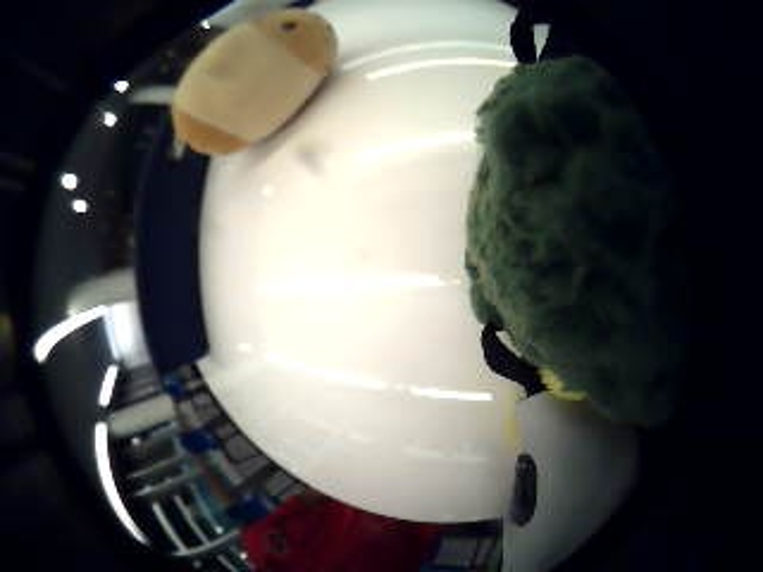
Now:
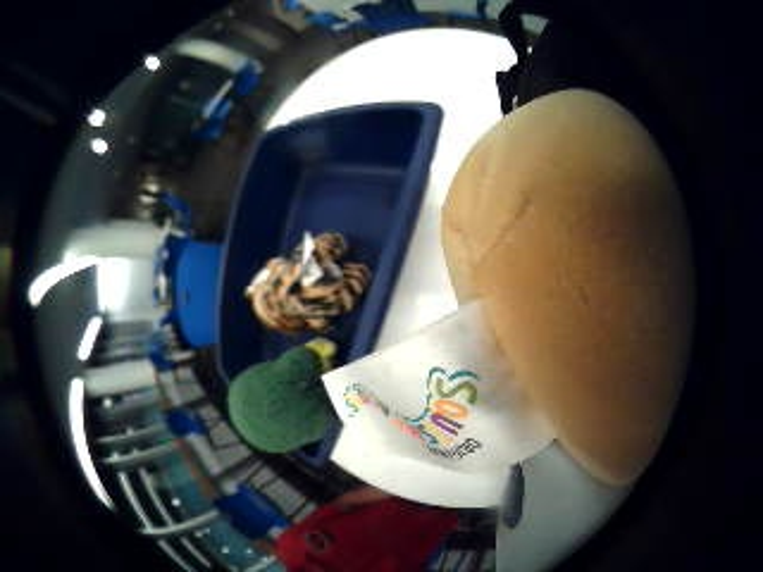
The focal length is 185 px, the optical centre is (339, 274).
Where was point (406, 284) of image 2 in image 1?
[205, 208]
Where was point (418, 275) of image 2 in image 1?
[208, 196]
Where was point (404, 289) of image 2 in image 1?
[204, 213]
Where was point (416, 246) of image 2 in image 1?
[208, 176]
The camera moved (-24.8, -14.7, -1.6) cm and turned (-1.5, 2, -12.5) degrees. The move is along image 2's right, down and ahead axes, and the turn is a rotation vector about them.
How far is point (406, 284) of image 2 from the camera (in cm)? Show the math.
In image 1: (205, 208)
Lens distortion: too large to triangulate
Depth ≈ 21.7 cm
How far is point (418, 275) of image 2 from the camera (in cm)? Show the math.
In image 1: (208, 196)
Lens distortion: too large to triangulate
Depth ≈ 21.0 cm
